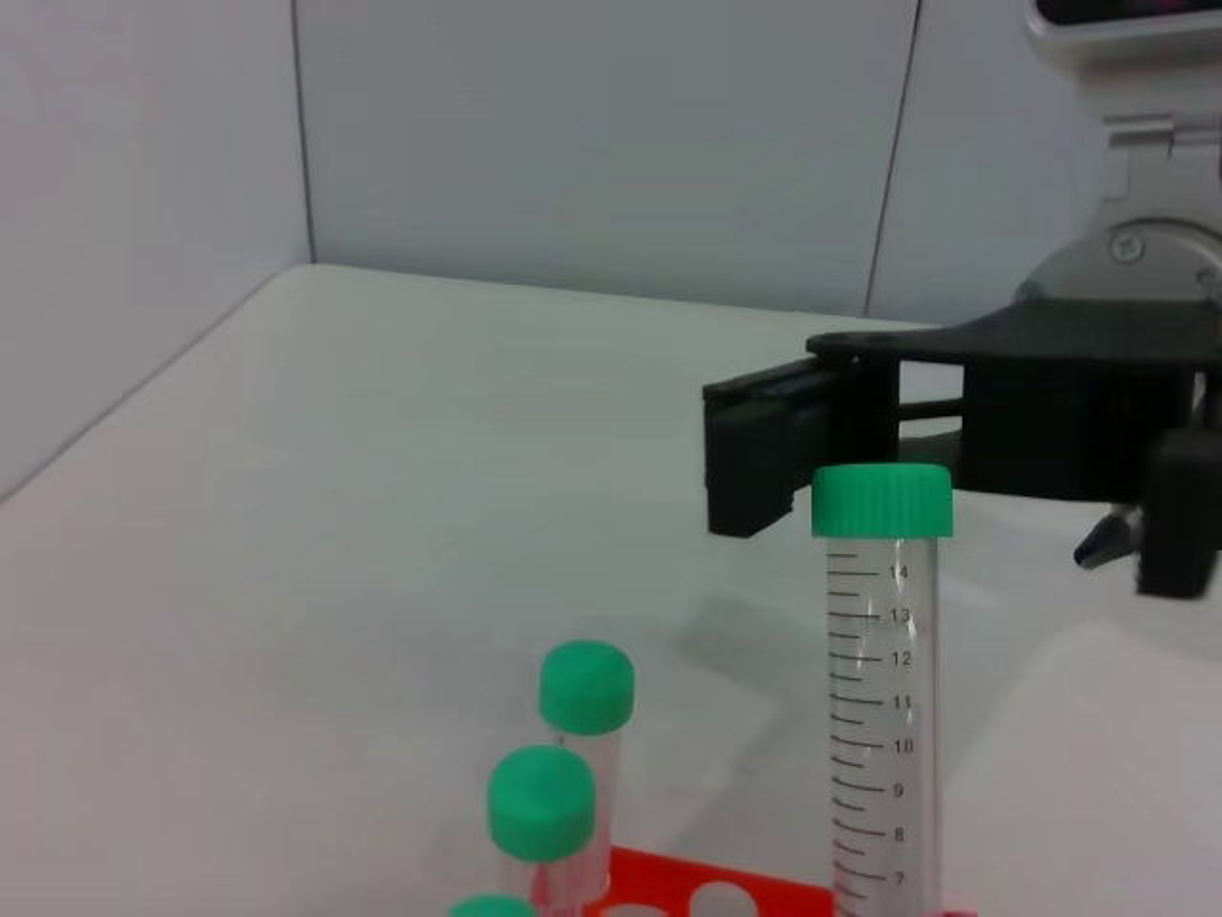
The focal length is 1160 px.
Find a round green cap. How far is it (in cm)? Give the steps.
Pixel: (587, 679)
Edges: (586, 640), (586, 734)
Size in the image = 734 − 640 = 94 px
Real size ≈ 2.2 cm
Distance = focal length × real size / size in the image = 1160 × 2.2 / 94 = 27.1 cm
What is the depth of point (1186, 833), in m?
0.39
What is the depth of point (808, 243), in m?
0.78
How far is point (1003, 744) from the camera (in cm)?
42.4
